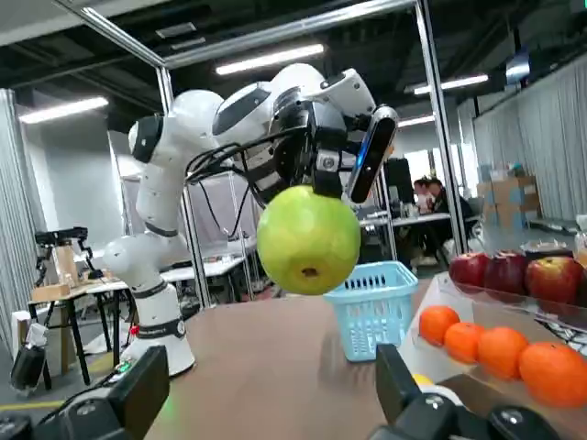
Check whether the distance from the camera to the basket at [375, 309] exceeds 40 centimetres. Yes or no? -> yes
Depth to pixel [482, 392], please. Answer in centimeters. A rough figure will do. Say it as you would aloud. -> fifty-eight centimetres
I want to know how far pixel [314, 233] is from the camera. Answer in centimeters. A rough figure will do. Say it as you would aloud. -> thirty-three centimetres
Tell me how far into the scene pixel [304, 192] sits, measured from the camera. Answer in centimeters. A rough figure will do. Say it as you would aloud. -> thirty-five centimetres
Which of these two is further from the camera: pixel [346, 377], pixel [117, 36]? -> pixel [117, 36]
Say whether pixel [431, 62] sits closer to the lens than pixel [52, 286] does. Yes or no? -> yes
